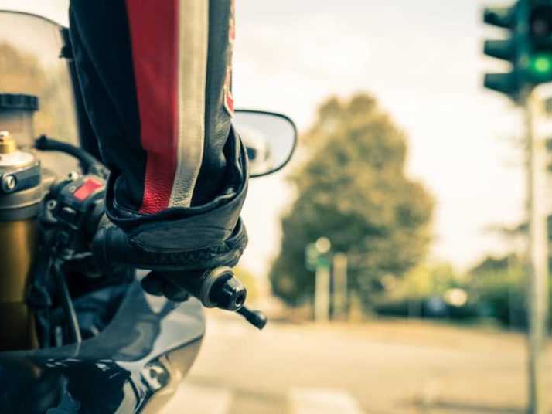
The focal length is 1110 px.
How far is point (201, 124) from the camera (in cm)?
88.0
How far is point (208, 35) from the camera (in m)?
0.850
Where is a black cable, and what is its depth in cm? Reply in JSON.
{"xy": [67, 304], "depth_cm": 120.0}
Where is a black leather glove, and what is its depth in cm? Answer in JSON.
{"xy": [178, 234], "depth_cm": 92.8}
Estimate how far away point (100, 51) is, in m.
0.874
